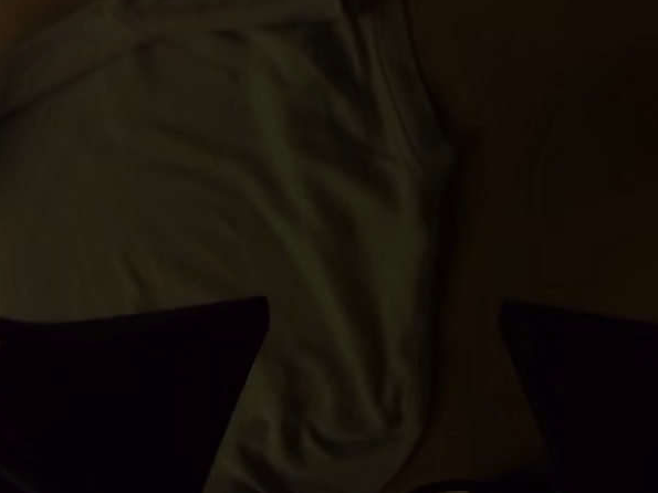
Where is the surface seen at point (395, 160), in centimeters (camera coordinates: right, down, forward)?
(3.6, -4.7, 20.1)

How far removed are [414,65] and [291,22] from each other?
0.09 m

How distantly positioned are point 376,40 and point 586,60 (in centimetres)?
13.2

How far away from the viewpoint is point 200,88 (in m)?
0.23

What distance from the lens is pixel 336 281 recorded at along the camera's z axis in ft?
0.70

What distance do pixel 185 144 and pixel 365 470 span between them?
0.803 feet

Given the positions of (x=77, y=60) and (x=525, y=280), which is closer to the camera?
(x=525, y=280)

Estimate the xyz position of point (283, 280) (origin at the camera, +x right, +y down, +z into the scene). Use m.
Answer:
(-0.027, 0.020, 0.224)

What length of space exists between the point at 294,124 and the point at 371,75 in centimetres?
5.3

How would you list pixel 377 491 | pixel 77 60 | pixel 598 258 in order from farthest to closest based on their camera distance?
1. pixel 77 60
2. pixel 377 491
3. pixel 598 258

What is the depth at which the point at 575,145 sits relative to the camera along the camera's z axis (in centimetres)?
17.6

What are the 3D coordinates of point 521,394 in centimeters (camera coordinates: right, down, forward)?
(11.0, 9.1, 19.2)

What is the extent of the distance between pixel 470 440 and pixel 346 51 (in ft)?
0.82

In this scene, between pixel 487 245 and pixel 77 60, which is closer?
pixel 487 245

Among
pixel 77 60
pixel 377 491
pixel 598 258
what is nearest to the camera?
pixel 598 258

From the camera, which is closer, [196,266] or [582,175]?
[582,175]

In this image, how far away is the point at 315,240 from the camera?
0.712 feet

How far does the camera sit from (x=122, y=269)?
0.26 metres

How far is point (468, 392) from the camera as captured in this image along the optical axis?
20.0 centimetres

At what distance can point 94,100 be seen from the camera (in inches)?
10.34

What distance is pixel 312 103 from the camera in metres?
0.21

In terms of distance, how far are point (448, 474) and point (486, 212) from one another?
0.552 feet

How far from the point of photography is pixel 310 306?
220mm
